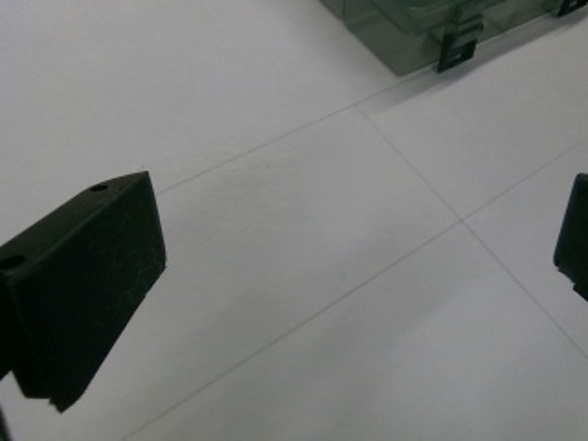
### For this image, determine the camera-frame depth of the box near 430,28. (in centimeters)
21.2

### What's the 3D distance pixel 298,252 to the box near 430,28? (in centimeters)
14.3

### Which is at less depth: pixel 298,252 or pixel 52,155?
pixel 298,252

